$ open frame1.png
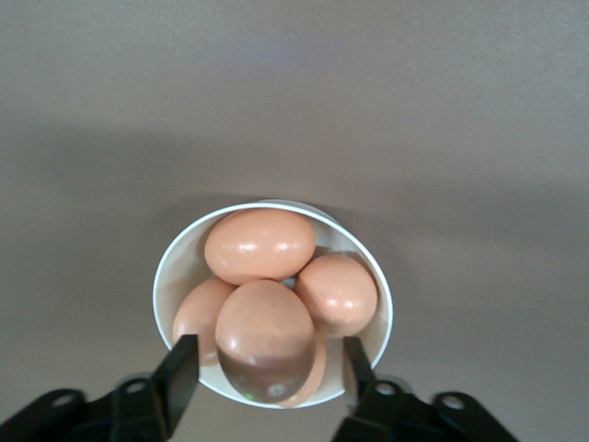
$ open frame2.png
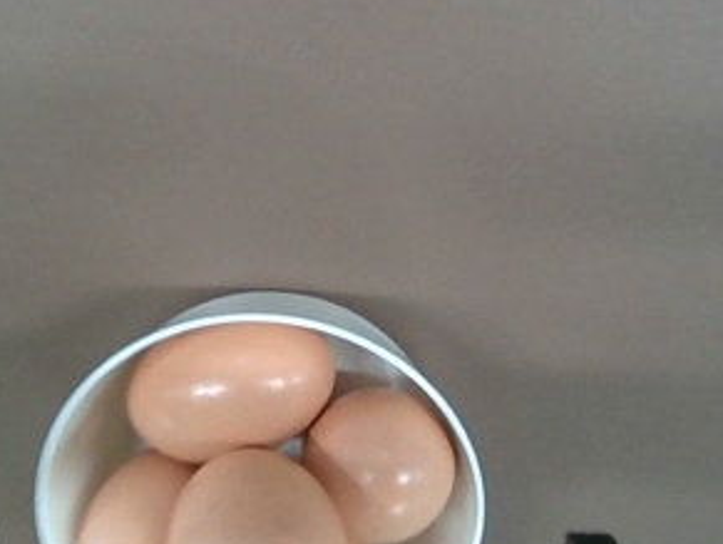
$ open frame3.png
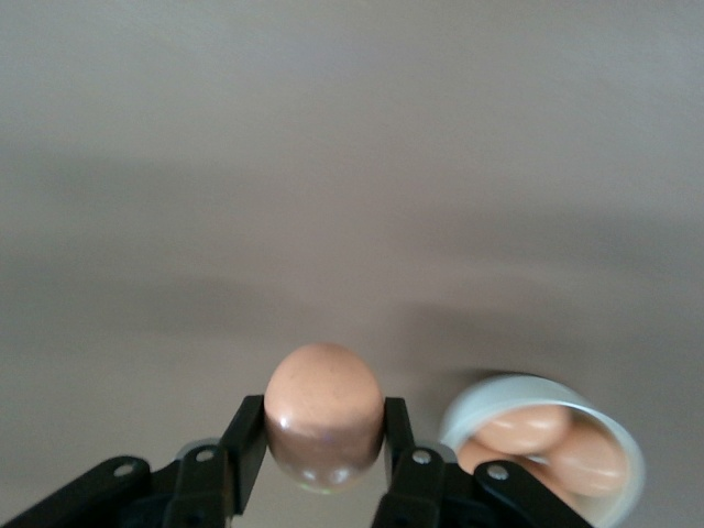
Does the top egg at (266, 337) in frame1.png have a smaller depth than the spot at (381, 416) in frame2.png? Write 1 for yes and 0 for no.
1
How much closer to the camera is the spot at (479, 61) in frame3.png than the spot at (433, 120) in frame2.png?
4.0 centimetres
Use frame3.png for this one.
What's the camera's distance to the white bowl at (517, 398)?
approx. 26.3 centimetres
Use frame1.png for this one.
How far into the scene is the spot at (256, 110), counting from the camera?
approx. 18.9 centimetres
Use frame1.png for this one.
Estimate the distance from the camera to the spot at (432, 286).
approx. 21.6 centimetres
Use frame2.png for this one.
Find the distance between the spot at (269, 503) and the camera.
approx. 24.3 centimetres
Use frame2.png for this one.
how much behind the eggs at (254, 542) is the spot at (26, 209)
approx. 4.3 centimetres
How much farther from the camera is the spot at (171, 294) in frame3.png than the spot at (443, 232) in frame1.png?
8.8 centimetres
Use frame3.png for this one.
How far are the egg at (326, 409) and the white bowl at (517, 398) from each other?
approx. 16.9 centimetres
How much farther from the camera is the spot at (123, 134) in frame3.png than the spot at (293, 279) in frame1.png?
6.0 centimetres
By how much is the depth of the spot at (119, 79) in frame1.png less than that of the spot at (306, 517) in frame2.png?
5.5 centimetres
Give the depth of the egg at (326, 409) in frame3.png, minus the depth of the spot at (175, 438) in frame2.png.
-12.4 centimetres
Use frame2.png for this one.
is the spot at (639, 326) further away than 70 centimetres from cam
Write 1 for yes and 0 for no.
0
